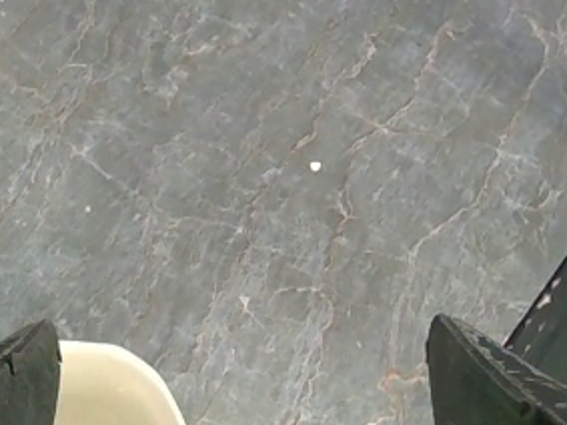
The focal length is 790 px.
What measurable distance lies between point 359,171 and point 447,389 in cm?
35.1

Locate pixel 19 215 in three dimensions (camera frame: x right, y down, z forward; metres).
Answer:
(-0.138, 0.002, 0.403)

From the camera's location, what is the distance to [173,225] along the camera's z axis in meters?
0.426

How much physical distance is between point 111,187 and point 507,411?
351 millimetres

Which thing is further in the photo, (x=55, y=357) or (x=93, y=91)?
(x=93, y=91)

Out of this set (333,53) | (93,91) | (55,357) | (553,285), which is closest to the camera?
(55,357)

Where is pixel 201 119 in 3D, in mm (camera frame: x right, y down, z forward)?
(-49, -54, 462)

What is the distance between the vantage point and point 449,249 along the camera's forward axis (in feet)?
1.542

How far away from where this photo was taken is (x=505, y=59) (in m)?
0.555

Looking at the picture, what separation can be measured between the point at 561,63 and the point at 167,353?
0.358 meters

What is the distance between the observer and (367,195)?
0.470m

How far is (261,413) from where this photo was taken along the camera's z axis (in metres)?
0.394

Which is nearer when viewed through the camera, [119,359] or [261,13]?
[119,359]

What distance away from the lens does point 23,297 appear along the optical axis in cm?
38.5

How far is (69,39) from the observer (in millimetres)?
460

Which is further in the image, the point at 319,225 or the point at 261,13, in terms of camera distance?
the point at 261,13

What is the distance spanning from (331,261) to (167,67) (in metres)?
0.152

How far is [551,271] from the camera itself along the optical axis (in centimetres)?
48.5

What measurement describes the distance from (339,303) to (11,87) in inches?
8.64

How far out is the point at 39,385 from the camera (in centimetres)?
13.3

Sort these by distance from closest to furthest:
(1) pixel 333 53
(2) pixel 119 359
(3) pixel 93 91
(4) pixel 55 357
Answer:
(4) pixel 55 357 < (2) pixel 119 359 < (3) pixel 93 91 < (1) pixel 333 53

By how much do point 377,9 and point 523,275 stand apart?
0.670ft

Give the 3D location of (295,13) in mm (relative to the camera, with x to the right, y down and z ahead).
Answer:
(7, -130, 519)
